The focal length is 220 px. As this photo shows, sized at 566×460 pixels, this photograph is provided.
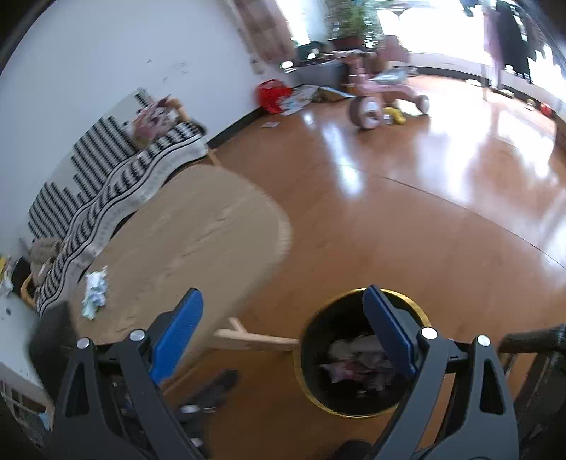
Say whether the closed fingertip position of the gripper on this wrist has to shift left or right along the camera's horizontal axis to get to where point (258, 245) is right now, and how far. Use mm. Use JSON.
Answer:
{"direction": "left", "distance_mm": 36}

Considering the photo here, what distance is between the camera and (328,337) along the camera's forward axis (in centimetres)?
45.6

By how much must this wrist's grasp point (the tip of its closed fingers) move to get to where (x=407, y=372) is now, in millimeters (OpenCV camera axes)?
(45, 16, -70)

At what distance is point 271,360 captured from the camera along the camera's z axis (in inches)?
22.80

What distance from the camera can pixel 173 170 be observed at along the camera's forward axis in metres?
1.019

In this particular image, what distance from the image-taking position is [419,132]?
1020mm

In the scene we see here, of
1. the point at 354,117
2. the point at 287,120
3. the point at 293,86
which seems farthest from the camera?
the point at 293,86

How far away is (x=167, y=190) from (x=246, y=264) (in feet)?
1.431

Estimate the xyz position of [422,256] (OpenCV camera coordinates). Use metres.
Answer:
(0.456, 0.082, 0.605)

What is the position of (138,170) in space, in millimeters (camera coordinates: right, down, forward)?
(-763, -323, 911)

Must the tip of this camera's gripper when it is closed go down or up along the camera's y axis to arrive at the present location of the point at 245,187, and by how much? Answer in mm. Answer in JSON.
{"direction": "up", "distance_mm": 119}

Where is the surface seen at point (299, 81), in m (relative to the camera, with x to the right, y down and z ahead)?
(0.180, -1.782, 2.126)

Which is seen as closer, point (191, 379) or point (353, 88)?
point (191, 379)

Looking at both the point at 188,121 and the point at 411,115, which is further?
the point at 411,115

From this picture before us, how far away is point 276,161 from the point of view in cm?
129.8

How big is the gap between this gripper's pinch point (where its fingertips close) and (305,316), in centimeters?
56.2

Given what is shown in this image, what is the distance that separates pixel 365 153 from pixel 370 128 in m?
0.298

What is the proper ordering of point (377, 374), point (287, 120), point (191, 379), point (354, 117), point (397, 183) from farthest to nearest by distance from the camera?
point (287, 120), point (354, 117), point (397, 183), point (191, 379), point (377, 374)

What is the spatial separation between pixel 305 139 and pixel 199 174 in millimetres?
1030

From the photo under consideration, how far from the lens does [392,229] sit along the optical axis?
714 millimetres

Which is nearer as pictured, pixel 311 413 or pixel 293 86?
pixel 311 413

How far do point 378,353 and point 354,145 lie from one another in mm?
1073

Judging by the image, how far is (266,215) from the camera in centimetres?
31.8

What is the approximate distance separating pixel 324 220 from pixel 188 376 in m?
0.813

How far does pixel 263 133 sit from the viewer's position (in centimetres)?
170.7

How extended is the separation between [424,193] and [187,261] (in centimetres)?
88.1

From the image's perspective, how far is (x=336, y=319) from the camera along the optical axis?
1.421ft
